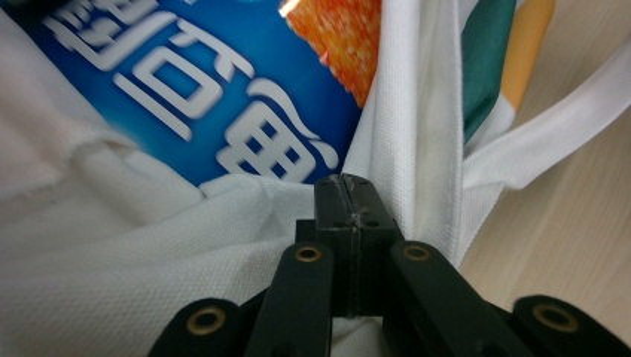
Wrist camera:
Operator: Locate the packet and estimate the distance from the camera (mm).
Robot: x=194, y=82, 112 millimeters
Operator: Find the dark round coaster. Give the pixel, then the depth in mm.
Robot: Not in frame.
